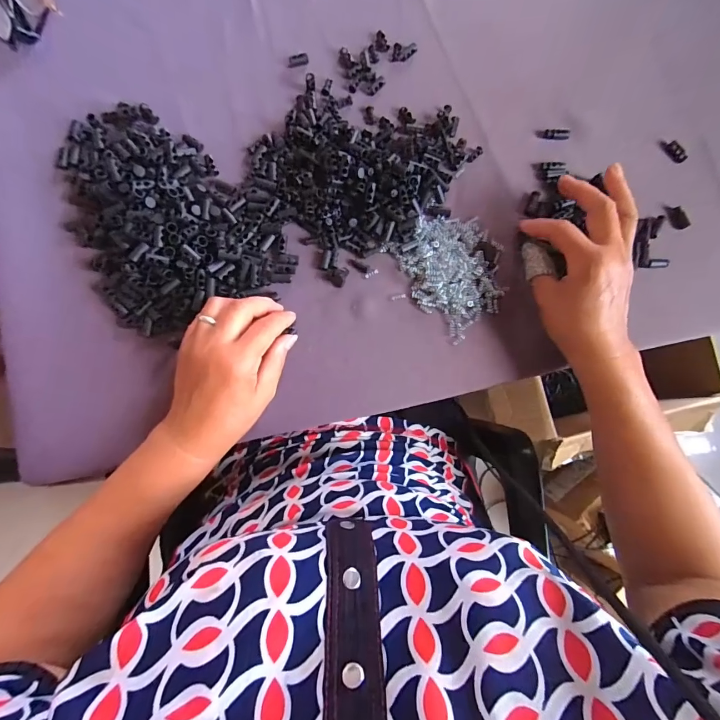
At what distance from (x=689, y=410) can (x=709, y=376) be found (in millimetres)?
74

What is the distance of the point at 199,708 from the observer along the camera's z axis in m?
0.17

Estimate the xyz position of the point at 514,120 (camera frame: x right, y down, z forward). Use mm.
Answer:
(161, -250, 392)

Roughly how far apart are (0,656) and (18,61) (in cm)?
49.3

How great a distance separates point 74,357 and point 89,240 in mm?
103

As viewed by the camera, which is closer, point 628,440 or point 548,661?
point 548,661

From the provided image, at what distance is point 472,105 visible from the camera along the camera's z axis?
390mm

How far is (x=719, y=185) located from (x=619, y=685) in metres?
0.49

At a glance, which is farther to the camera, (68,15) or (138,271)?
(68,15)

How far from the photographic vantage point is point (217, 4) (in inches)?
14.83

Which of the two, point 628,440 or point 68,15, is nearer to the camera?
point 628,440

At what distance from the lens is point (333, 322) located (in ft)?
1.16

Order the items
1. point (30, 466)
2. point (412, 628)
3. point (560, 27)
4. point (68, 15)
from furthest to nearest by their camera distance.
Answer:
point (560, 27), point (68, 15), point (30, 466), point (412, 628)

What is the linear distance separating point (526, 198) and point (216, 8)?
14.40 inches

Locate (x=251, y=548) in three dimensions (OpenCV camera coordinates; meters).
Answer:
(-0.065, 0.113, 0.225)

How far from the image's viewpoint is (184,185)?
34.1 centimetres

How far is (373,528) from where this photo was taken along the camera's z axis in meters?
0.25

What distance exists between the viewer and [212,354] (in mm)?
280

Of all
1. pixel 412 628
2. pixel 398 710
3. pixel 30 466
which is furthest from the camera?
pixel 30 466

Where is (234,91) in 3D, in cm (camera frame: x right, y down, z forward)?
(-12.3, -26.2, 36.8)

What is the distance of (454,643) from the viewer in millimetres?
193

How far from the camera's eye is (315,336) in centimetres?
35.1

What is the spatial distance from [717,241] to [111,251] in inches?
24.16
